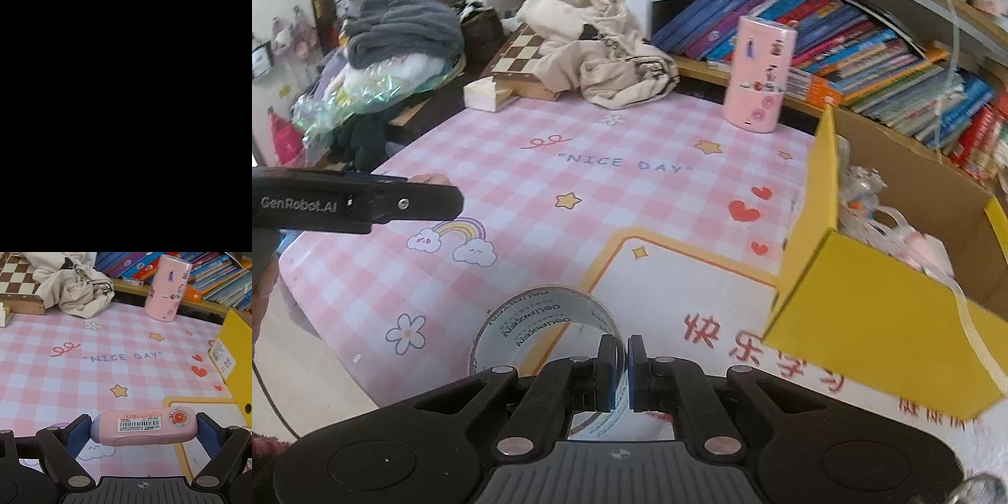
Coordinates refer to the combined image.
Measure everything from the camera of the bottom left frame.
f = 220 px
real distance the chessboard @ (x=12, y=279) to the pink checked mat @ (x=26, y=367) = 23.7 cm.
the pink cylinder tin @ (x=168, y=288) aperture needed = 8.8 cm.
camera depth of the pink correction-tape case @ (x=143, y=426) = 13.0 cm.
